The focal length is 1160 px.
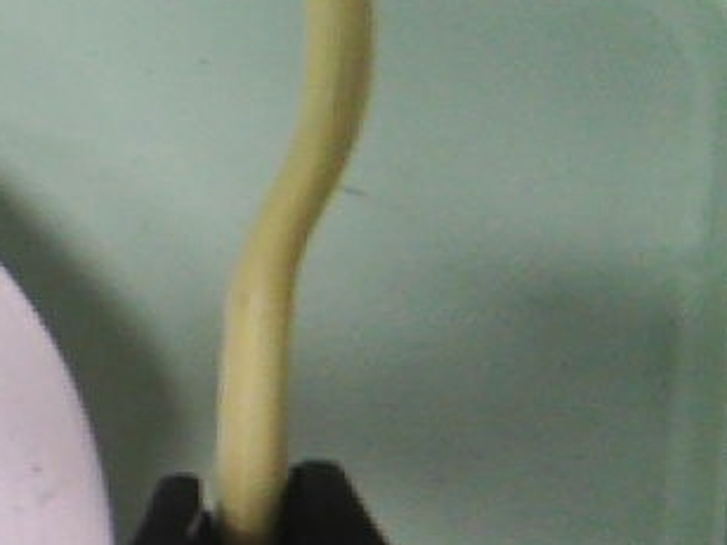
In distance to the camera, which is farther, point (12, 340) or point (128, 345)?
point (128, 345)

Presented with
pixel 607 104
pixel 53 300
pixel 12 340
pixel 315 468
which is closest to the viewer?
pixel 315 468

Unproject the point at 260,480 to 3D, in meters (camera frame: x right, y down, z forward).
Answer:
(-0.010, 0.019, 0.108)

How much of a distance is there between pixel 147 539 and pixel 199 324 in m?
0.145

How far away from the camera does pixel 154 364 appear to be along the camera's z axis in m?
0.240

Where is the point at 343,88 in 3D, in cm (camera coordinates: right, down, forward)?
(-0.2, -1.9, 11.8)

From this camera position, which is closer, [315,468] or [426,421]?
[315,468]

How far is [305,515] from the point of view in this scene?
102mm

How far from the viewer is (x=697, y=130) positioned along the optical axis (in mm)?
263

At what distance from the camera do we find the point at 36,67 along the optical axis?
0.796 feet

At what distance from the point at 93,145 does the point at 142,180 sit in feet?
0.043

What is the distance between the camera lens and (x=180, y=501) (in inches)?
4.15

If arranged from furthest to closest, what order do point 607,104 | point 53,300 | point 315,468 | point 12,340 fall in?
point 607,104
point 53,300
point 12,340
point 315,468

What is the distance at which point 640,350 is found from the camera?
10.07 inches

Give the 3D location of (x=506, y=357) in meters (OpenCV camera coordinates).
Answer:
(0.030, 0.018, 0.251)

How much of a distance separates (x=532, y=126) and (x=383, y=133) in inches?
1.29

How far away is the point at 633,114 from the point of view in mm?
262

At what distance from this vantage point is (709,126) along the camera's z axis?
0.262m

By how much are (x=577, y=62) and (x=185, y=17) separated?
8.7cm

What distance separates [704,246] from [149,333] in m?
0.120

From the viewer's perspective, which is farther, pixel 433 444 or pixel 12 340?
pixel 433 444

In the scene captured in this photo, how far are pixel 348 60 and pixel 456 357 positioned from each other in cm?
13.9

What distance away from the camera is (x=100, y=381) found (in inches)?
9.38
